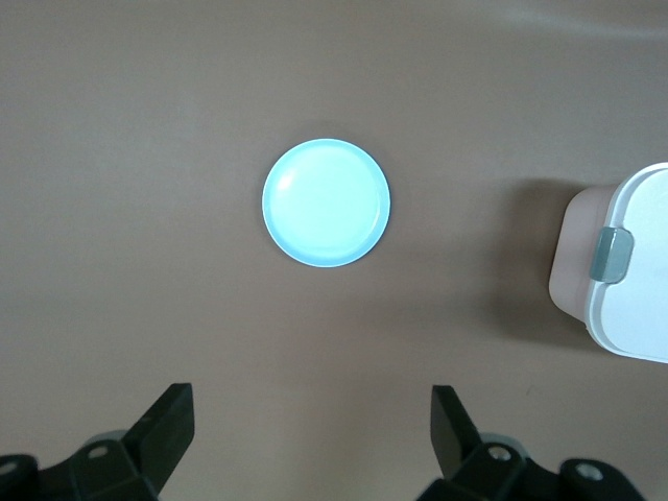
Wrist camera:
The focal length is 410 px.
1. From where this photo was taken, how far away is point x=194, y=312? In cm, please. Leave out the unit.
62.2
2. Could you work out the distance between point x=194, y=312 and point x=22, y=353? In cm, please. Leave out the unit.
27.5
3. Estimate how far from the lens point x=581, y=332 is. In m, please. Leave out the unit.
0.649
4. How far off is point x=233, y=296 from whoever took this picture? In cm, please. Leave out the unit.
62.1
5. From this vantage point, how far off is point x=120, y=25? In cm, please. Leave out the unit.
56.4
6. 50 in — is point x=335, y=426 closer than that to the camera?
yes
